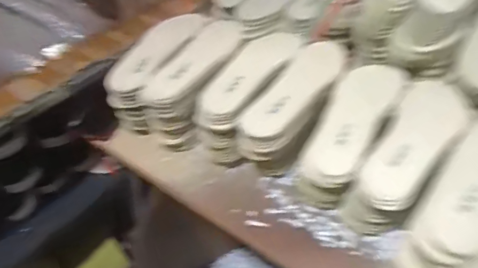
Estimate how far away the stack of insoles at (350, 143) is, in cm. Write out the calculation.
Edge pixels: (386, 66), (306, 201)
Actual size ~ 23.4 cm
Size in pixels = sqrt((386 - 306)**2 + (201 - 66)**2) = 157 px
Focal length ~ 410 px
Distance from the camera = focal length * actual size / size in pixels = 410 * 23.4 / 157 = 61.1 cm
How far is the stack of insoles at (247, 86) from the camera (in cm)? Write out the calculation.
Edge pixels: (283, 32), (213, 162)
Actual size ~ 24.2 cm
Size in pixels = sqrt((283 - 213)**2 + (162 - 32)**2) = 148 px
Distance from the camera = focal length * actual size / size in pixels = 410 * 24.2 / 148 = 67.0 cm
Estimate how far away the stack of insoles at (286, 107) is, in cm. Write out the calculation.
Edge pixels: (332, 41), (254, 162)
Actual size ~ 22.4 cm
Size in pixels = sqrt((332 - 254)**2 + (162 - 41)**2) = 144 px
Distance from the camera = focal length * actual size / size in pixels = 410 * 22.4 / 144 = 63.8 cm
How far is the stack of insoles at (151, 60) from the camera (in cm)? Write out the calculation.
Edge pixels: (193, 13), (129, 129)
Actual size ~ 23.6 cm
Size in pixels = sqrt((193 - 129)**2 + (129 - 13)**2) = 132 px
Distance from the camera = focal length * actual size / size in pixels = 410 * 23.6 / 132 = 73.3 cm
